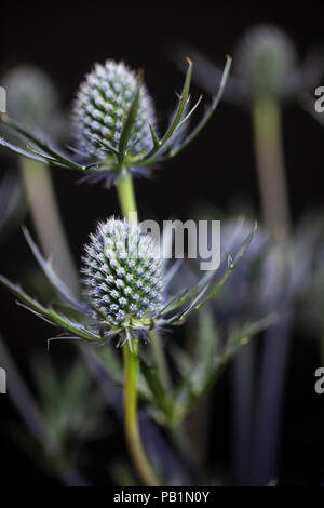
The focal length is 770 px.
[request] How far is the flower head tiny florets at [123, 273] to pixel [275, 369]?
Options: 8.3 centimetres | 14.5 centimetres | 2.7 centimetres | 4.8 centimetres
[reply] 8.3 centimetres
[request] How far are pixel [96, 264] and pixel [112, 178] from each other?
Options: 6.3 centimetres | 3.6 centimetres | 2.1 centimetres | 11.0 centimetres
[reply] 2.1 centimetres
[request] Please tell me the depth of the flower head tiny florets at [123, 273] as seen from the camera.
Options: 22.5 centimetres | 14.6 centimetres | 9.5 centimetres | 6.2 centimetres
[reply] 14.6 centimetres
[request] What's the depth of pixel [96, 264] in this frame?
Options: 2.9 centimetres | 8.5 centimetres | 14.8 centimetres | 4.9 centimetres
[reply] 14.8 centimetres
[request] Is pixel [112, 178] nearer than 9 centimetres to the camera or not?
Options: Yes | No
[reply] No
